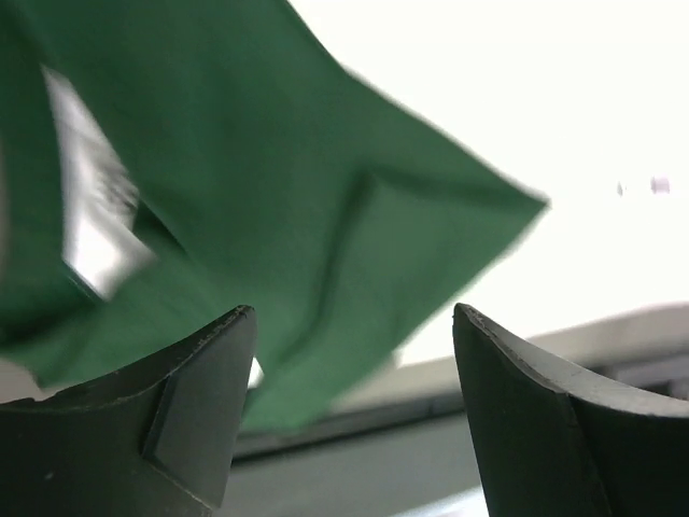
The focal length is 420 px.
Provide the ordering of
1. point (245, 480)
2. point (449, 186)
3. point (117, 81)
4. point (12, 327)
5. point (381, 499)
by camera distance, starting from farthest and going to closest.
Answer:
point (381, 499), point (245, 480), point (449, 186), point (12, 327), point (117, 81)

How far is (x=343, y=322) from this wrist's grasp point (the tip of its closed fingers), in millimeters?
89

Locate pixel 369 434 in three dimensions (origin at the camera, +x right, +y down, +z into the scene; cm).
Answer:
(1.6, 13.9, 33.3)

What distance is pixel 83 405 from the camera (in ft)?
0.198

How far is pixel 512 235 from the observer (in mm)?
263

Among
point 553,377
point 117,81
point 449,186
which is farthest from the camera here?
point 449,186

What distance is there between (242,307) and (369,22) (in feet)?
0.436

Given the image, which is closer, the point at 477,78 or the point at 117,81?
the point at 117,81

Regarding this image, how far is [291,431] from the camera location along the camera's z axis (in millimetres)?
296

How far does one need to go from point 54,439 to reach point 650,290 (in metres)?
0.464

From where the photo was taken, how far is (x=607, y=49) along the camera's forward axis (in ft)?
0.785

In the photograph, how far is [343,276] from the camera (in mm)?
229

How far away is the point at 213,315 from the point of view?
0.674 ft

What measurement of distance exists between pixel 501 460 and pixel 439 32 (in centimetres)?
18.1

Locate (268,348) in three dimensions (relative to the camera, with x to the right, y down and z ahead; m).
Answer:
(-0.045, 0.049, 0.232)

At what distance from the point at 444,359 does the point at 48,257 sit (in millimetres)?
259

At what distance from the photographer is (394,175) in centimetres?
22.1

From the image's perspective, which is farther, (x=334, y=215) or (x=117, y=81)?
(x=334, y=215)

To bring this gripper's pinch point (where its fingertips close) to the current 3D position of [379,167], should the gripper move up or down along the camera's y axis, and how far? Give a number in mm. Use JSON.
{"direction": "up", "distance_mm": 66}

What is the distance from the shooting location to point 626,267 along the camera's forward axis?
35.6 cm

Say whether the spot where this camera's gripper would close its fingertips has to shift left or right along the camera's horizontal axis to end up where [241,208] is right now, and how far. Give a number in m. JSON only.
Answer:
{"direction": "left", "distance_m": 0.051}

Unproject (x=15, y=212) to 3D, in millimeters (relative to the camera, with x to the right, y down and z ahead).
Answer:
(-135, -19, 167)

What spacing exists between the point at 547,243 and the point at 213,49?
0.251 meters

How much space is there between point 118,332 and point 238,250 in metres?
0.070

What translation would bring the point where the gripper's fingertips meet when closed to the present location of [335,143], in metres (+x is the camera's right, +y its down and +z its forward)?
(-0.008, -0.074, 0.052)

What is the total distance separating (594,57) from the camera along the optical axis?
0.784ft
